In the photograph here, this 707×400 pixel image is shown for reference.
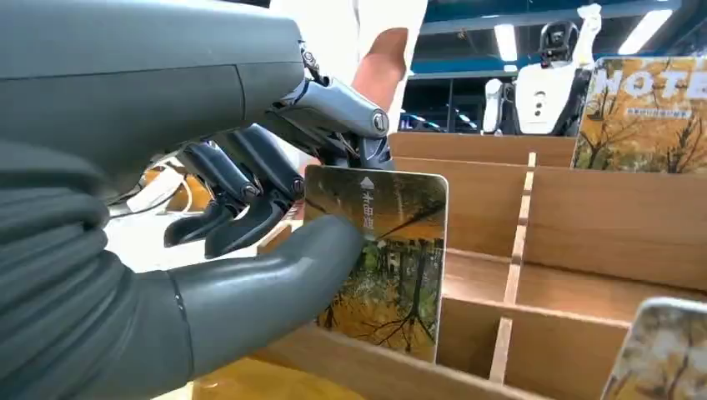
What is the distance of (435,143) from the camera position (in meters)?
0.274

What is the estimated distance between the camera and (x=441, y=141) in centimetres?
27.1

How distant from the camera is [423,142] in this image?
277mm

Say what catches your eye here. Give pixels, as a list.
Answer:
- card (392, 251)
- wooden divided tray (584, 242)
